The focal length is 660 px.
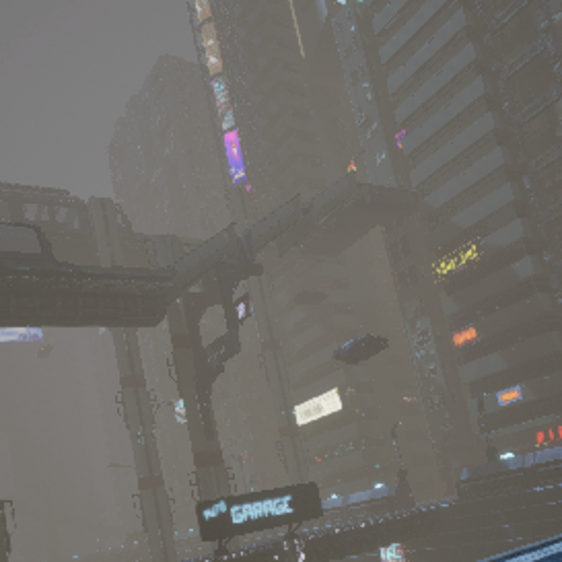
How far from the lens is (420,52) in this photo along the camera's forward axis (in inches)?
2416

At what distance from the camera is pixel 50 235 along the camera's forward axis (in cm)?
6110

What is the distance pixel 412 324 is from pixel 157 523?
96.4 feet

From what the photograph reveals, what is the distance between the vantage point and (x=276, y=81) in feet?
271

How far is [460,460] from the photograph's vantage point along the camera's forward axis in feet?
190

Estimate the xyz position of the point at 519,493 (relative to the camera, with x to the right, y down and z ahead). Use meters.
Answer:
(14.76, 13.05, 38.44)

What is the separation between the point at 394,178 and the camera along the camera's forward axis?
65121mm

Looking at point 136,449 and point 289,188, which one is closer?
point 136,449

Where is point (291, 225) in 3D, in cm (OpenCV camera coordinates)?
(92, -395, 5547)

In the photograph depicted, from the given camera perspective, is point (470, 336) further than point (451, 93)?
No

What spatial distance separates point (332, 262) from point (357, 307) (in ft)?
19.2

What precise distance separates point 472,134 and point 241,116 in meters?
35.4

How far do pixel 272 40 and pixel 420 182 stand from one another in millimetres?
34442

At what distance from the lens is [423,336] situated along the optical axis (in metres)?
60.9

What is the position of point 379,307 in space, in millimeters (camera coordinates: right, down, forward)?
(11665, 3662, 77935)

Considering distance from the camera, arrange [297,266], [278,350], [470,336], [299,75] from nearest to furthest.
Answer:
[470,336] → [278,350] → [297,266] → [299,75]

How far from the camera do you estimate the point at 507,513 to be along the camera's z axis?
1535 inches

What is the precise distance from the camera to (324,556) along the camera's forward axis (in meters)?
37.6

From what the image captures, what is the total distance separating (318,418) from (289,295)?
15.3m

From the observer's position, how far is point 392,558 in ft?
153

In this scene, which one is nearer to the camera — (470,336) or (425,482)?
(470,336)

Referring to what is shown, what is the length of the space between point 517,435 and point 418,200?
2253cm

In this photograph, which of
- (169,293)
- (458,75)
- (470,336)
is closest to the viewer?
(169,293)
